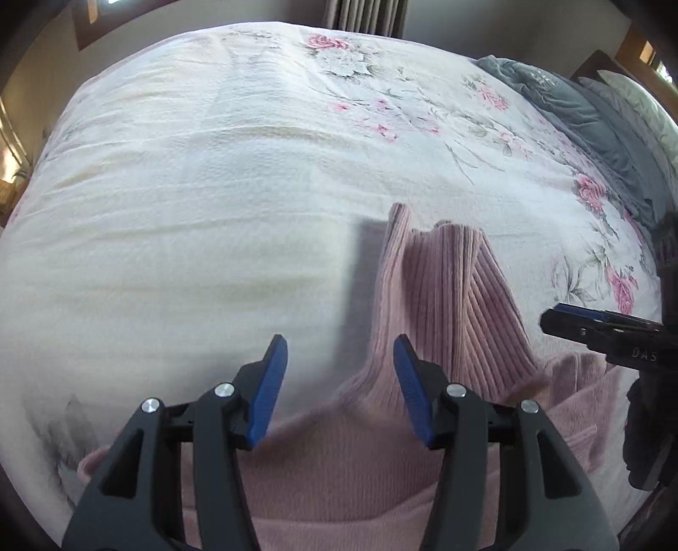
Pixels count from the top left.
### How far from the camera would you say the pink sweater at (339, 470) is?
11.1 cm

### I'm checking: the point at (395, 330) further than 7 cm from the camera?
yes

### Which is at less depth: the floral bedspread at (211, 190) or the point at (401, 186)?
the floral bedspread at (211, 190)

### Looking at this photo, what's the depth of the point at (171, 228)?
15.5 cm

